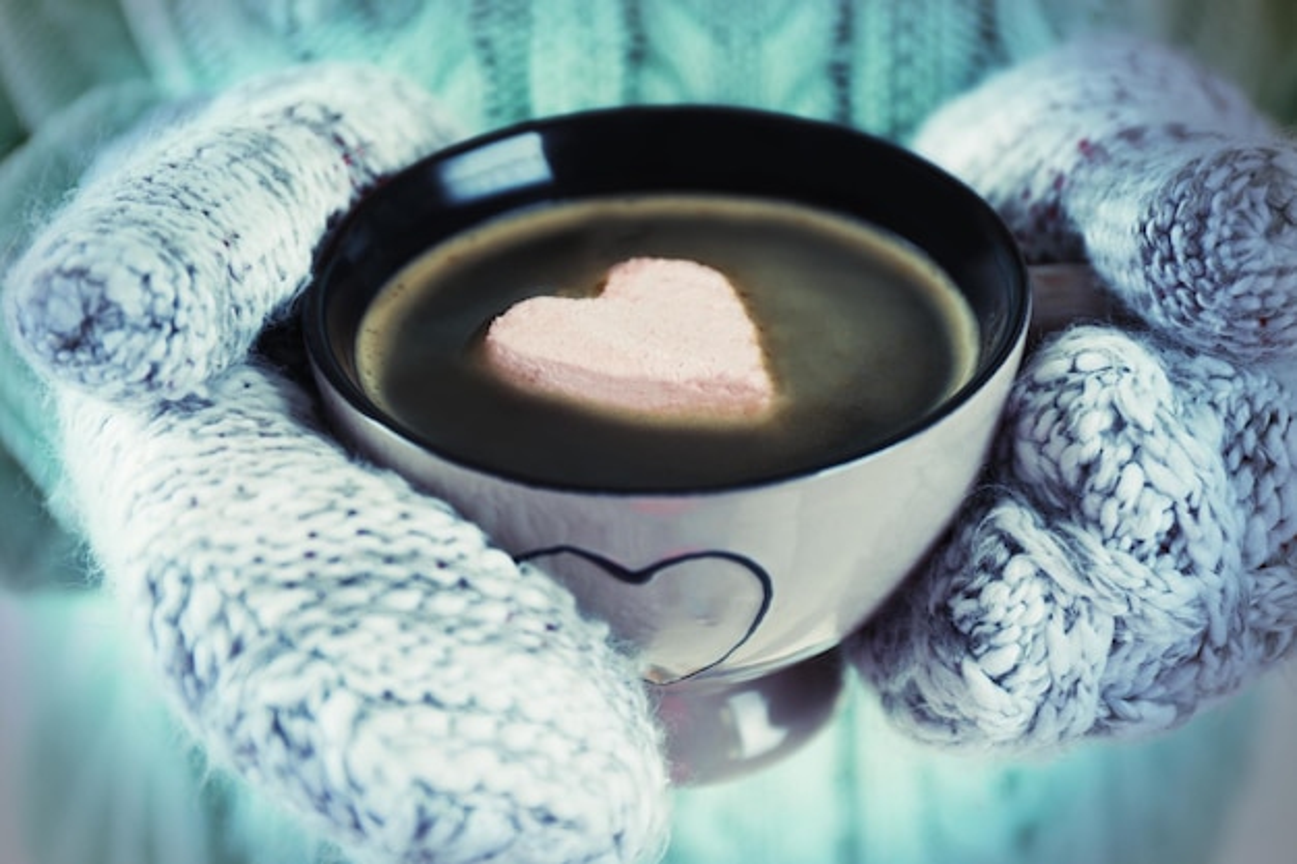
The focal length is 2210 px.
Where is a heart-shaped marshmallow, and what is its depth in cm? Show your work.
Position in the image: (641, 344)
Edge pixels: (487, 334), (763, 355)
Size in pixels = sqrt((763 - 487)**2 + (355 - 334)**2) = 277 px
Physical size ~ 4.0 cm
Distance from the camera = focal length * physical size / size in pixels = 2210 * 4.0 / 277 = 31.9 cm
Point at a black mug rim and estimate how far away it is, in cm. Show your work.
Position in the image: (661, 166)
Edge pixels: (320, 247), (997, 216)
Size in pixels = sqrt((997 - 320)**2 + (247 - 216)**2) = 678 px
Physical size ~ 10.8 cm
Distance from the camera = focal length * physical size / size in pixels = 2210 * 10.8 / 678 = 35.2 cm
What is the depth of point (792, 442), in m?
0.310
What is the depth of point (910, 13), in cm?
41.7
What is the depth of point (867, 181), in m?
0.353
